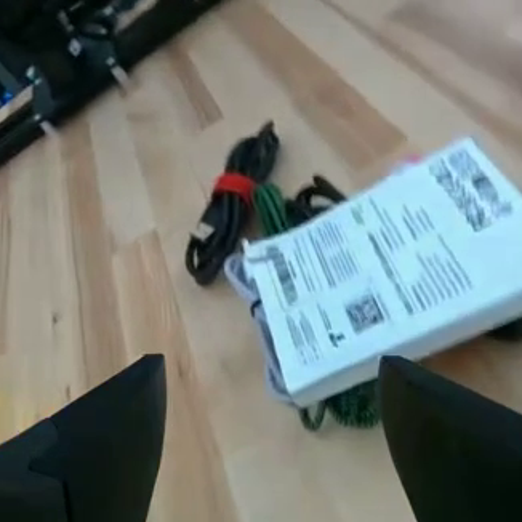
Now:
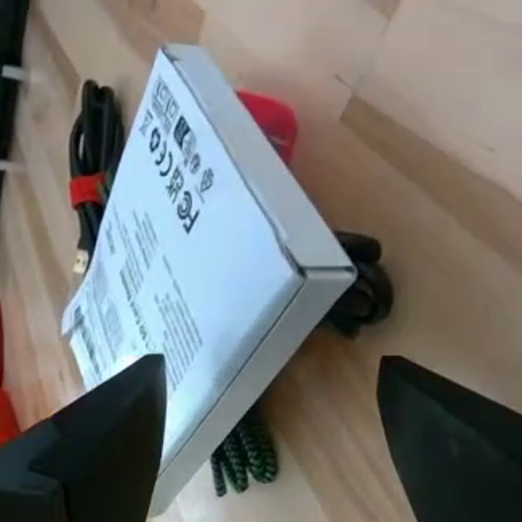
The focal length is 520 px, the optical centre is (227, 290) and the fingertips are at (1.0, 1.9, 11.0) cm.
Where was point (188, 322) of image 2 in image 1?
[457, 273]
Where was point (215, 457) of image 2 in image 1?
[324, 402]
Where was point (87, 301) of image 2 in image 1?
[297, 245]
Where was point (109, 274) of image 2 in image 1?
[349, 233]
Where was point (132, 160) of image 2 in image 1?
[409, 181]
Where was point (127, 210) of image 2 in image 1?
[394, 203]
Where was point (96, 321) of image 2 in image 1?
[310, 258]
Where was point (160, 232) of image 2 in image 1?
[439, 223]
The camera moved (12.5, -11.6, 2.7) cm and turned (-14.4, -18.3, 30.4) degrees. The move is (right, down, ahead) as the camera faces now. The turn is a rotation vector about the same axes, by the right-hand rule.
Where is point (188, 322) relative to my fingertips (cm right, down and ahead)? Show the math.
Match in image 1: (457, 273)
Lens distortion: small
Corrected for the turn = (457, 273) rotated by (14.4, 18.3, -30.4) degrees = (623, -83)
Parallax in x = 623 - 188 = 435 px
Pixels from centre = 623 - 227 = 396 px
Depth = (focal length × move right - pixels from centre × move ahead) / parallax = (520 × 12.5 - 396 × 2.7) / 435 = (6500 - 1069.2) / 435 = 5430.8 / 435 = 12.5 cm
Right of the camera = (x - centre x) × depth / focal length = (188 - 227) × 12.5 / 520 = -0.9 cm
Down from the camera = (y - centre y) × depth / focal length = (322 - 290) × 12.5 / 520 = 0.8 cm
Offset = (right, down, depth) - fingertips = (-0.9, 0.8, 12.5) - (1.0, 1.9, 11.0) = (-1.9, -1.1, 1.5) cm
Between the fingers? no
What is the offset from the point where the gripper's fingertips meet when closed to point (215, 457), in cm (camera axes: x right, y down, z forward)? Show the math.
Match in image 1: (324, 402)
Lens distortion: small
Corrected for the turn = (324, 402) rotated by (14.4, 18.3, -30.4) degrees = (520, 161)
Parallax in x = 520 - 215 = 305 px
Pixels from centre = 520 - 227 = 293 px
Depth = (focal length × move right - pixels from centre × move ahead) / parallax = (520 × 12.5 - 293 × 2.7) / 305 = (6500 - 791.1) / 305 = 5708.9 / 305 = 18.7 cm
Right of the camera = (x - centre x) × depth / focal length = (215 - 227) × 18.7 / 520 = -0.4 cm
Down from the camera = (y - centre y) × depth / focal length = (457 - 290) × 18.7 / 520 = 6.0 cm
Offset = (right, down, depth) - fingertips = (-0.4, 6.0, 18.7) - (1.0, 1.9, 11.0) = (-1.4, 4.1, 7.7) cm
Between the fingers? no
